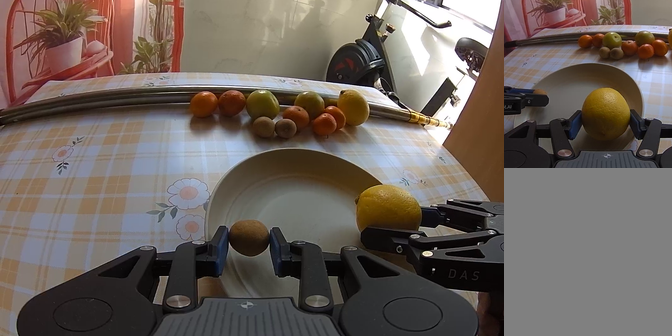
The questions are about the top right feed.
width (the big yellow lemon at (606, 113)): 0.044 m
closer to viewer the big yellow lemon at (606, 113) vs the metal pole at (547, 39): the big yellow lemon
